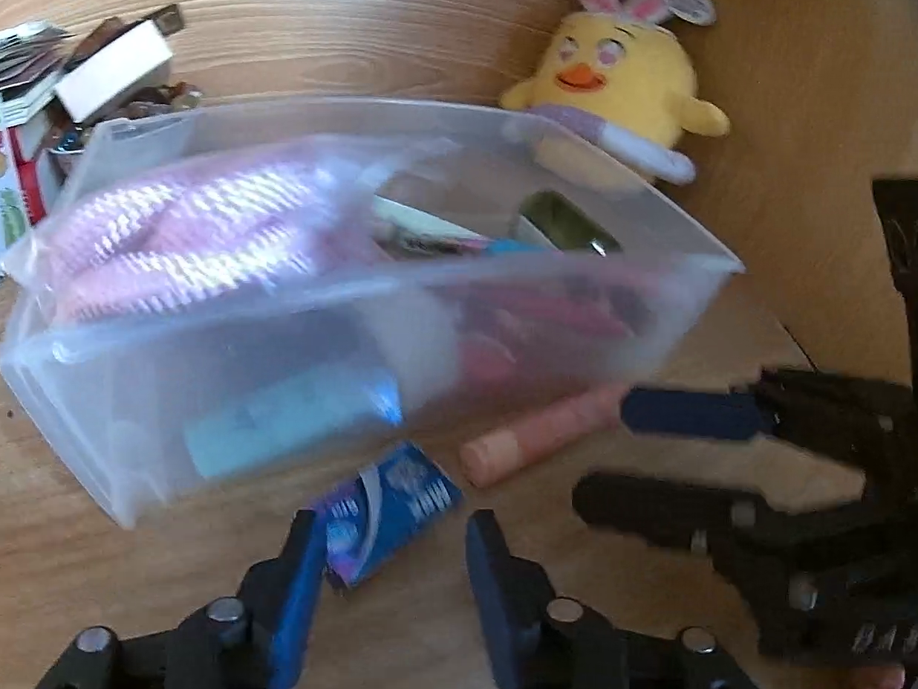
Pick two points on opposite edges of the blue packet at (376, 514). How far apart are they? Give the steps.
Physical span: about 2.4 cm
Opposite edges: (349, 480), (402, 545)
Span in pixels = sqrt((402 - 349)^2 + (545 - 480)^2) = 84 px
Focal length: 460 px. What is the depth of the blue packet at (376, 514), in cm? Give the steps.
Depth = focal length * physical span / span in pixels = 460 * 2.4 / 84 = 13.1 cm
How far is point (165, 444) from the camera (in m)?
0.109
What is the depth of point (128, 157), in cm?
16.3
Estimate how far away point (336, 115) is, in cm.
19.2
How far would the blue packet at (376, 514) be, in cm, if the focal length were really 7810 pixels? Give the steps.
Depth = focal length * physical span / span in pixels = 7810 * 2.4 / 84 = 223.1 cm
